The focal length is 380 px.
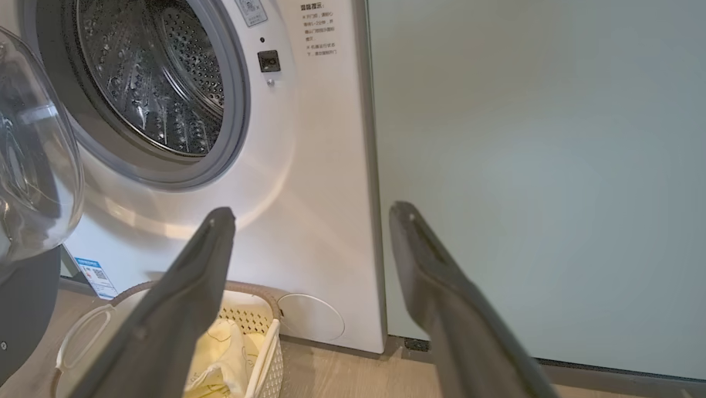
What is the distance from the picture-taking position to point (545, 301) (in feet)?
1.515

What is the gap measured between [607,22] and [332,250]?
353 mm

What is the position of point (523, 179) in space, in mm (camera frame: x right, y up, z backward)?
(161, 19, -376)

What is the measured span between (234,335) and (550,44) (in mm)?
485

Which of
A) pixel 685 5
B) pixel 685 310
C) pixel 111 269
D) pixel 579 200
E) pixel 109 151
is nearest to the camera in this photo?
pixel 685 5

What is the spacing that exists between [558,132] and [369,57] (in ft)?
0.580

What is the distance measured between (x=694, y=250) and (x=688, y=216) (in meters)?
0.044

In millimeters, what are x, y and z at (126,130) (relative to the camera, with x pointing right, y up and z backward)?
(-342, 101, -530)

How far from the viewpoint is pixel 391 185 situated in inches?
16.07

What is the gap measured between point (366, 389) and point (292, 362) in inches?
4.87

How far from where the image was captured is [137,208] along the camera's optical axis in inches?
21.77

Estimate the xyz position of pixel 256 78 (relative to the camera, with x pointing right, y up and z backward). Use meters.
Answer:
(-0.102, 0.127, -0.382)

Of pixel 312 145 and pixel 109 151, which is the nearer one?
pixel 312 145

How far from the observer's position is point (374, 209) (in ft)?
1.433

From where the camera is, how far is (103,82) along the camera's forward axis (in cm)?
51.3

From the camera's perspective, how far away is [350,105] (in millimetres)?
361

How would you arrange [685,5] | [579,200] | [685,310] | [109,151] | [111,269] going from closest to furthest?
[685,5] < [579,200] < [685,310] < [109,151] < [111,269]

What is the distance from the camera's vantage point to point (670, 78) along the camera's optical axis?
0.301m

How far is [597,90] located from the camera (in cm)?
31.6

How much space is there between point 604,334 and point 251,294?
450 mm

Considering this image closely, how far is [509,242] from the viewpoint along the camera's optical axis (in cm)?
42.3

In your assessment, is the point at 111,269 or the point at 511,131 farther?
the point at 111,269

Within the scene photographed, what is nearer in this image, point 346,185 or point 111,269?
point 346,185
